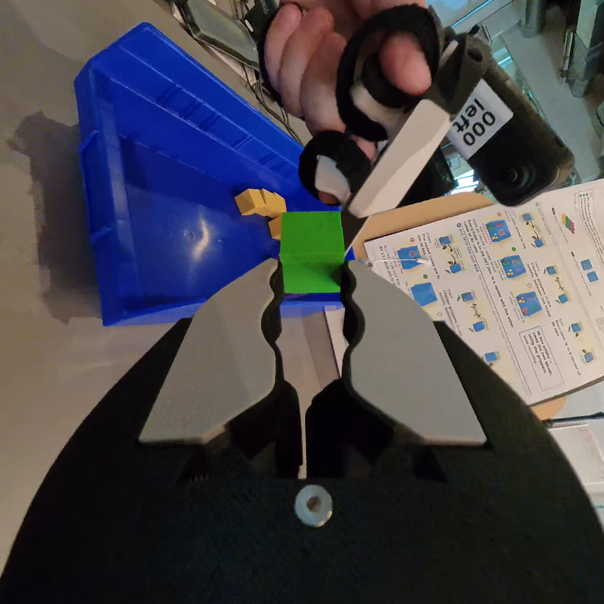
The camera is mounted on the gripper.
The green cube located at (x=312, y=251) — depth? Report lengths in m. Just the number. 0.120
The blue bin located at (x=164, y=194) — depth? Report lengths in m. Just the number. 0.324
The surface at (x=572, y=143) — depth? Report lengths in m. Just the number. 4.113
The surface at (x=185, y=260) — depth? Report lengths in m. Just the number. 0.322
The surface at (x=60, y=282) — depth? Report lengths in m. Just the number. 0.229
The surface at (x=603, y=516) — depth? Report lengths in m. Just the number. 4.654
